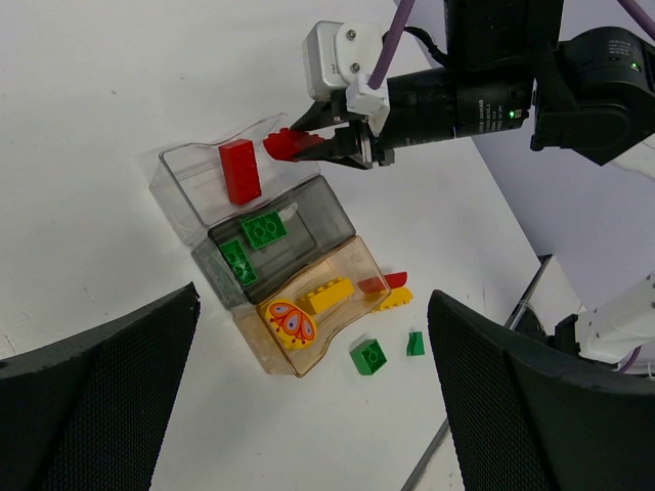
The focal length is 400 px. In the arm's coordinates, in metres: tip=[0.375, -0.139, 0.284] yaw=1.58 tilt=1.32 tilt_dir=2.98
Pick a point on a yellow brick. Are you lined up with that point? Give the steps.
Yellow brick: at (325, 297)
Going straight down, the gripper lands at: (150, 360)
Error right in the image ≈ 0.167 m
Error up in the image ≈ 0.080 m
Image right, in the arm's axes = (cos(yaw), sin(yaw)) = (cos(1.58), sin(1.58)) = (-0.009, 1.000)
Image up, in the arm's axes = (-sin(yaw), cos(yaw)) = (-1.000, -0.009)
Move = error right × image right + error up × image up = 0.167 × (-0.009, 1.000) + 0.080 × (-1.000, -0.009) = (-0.082, 0.166) m
New position = tip + move = (0.375, -0.139) + (-0.082, 0.166) = (0.293, 0.027) m
Length of the move = √((-0.082)² + 0.166²) = 0.185 m
Lined up (within 0.02 m)? 0.185 ≥ 0.02, so no
